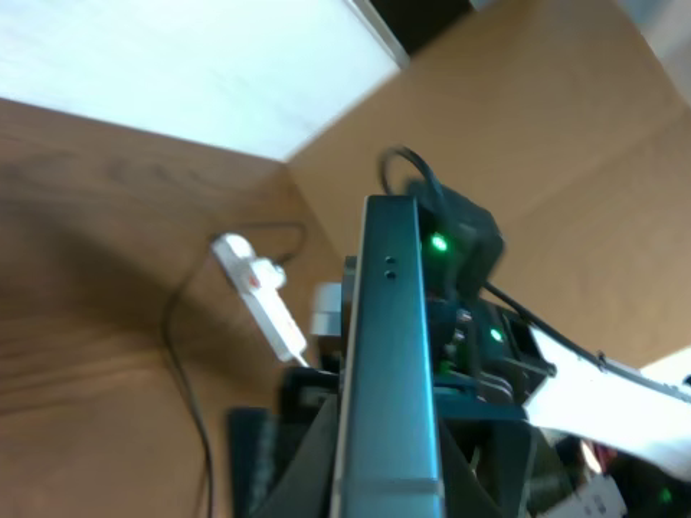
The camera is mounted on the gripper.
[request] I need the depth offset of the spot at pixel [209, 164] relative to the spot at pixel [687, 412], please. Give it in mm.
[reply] ~535 millimeters
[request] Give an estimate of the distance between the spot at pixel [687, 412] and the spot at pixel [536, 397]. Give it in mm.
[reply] ~142 millimeters
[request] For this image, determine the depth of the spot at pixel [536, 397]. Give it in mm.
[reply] ~298 millimeters
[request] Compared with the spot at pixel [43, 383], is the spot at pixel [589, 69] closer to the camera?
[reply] No
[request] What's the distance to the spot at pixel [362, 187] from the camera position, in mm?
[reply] ~1095 millimeters
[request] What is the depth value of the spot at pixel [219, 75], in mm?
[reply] ~730 millimeters
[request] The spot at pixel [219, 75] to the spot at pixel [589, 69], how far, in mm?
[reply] ~690 millimeters
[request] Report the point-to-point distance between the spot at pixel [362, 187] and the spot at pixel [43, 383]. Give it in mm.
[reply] ~785 millimeters
